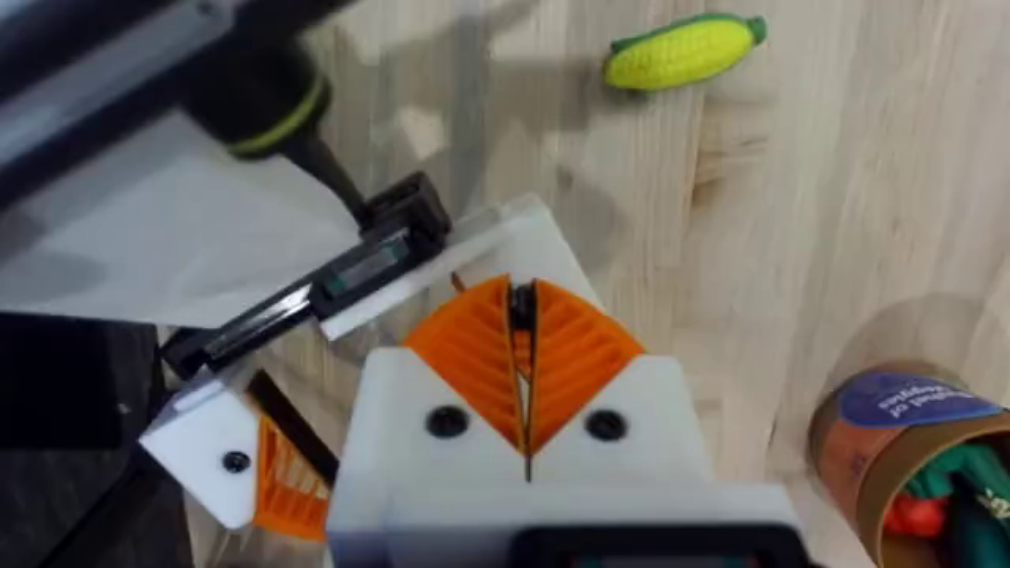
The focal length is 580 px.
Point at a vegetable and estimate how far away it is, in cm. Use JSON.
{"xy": [687, 52], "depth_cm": 32.4}
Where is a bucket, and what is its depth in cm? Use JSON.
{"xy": [892, 450], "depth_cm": 36.0}
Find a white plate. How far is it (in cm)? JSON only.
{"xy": [521, 237], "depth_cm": 19.4}
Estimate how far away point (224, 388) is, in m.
0.209
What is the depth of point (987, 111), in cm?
37.7
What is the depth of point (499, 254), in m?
0.194
